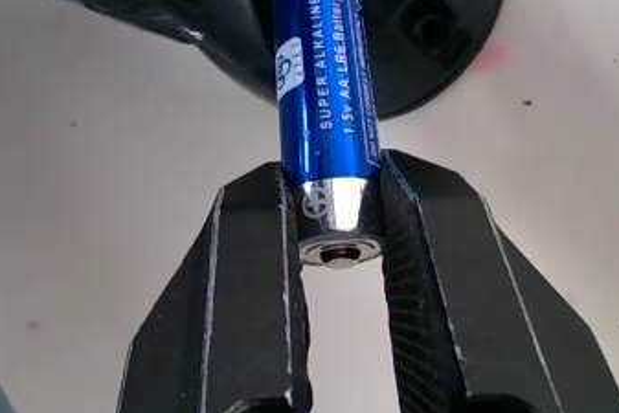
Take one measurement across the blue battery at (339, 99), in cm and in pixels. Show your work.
Physical size ≈ 1.4 cm
Opposite edges: (277, 105), (374, 97)
Size in the image = √((374 − 277)² + (105 − 97)²) = 97 px
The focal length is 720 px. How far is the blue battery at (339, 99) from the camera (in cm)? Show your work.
Distance from the camera = focal length × physical size ÷ size in the image = 720 × 1.4 ÷ 97 = 10.4 cm
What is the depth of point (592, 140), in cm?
13.2
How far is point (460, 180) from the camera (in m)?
0.09
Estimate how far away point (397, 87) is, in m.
0.13
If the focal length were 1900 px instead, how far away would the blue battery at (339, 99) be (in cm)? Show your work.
Distance from the camera = focal length × physical size ÷ size in the image = 1900 × 1.4 ÷ 97 = 27.4 cm
